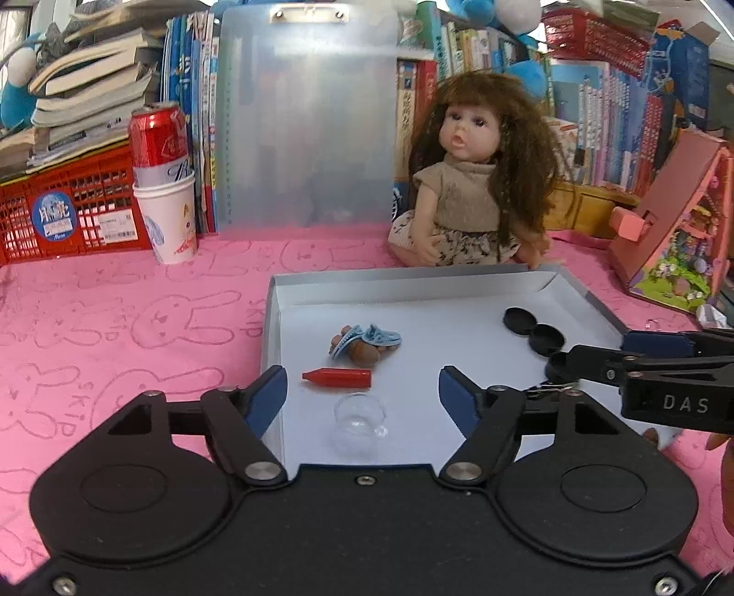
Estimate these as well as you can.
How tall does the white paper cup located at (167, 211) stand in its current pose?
8.9 centimetres.
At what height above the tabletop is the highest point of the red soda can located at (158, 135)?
17.8 centimetres.
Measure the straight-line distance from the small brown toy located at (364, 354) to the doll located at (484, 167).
24.4 centimetres.
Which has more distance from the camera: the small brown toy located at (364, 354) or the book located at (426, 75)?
The book.
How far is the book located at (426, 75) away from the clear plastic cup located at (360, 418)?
40.3 centimetres.
